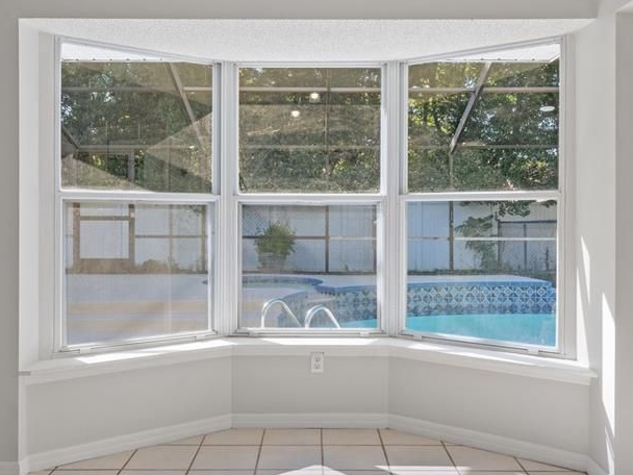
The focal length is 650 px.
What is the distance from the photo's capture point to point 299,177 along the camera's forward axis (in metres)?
3.81

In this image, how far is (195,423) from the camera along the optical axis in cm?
359

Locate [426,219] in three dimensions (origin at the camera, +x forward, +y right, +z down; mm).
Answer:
(3687, 622, -105)

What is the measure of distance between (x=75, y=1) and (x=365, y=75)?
163 cm

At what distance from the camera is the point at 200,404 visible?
11.9ft

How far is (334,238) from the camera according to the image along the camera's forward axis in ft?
12.5

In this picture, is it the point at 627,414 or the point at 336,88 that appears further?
the point at 336,88

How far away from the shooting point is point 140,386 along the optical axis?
11.2 feet

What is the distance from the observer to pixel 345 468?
123 inches

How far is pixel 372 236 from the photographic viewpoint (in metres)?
3.83

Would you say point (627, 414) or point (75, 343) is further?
point (75, 343)

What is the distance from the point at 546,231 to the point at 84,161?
2.41 meters

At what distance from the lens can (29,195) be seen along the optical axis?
311 centimetres

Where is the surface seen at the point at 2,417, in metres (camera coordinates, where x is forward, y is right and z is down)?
(3.05, -1.47, 0.84)

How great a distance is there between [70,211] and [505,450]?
2.53 metres

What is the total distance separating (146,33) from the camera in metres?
3.21

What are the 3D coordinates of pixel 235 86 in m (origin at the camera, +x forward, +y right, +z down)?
(3.78, -0.47, -0.88)

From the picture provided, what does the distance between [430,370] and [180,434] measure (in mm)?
1395

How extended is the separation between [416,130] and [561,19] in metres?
1.00

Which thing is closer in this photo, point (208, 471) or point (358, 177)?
point (208, 471)

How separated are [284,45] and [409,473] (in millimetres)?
2232
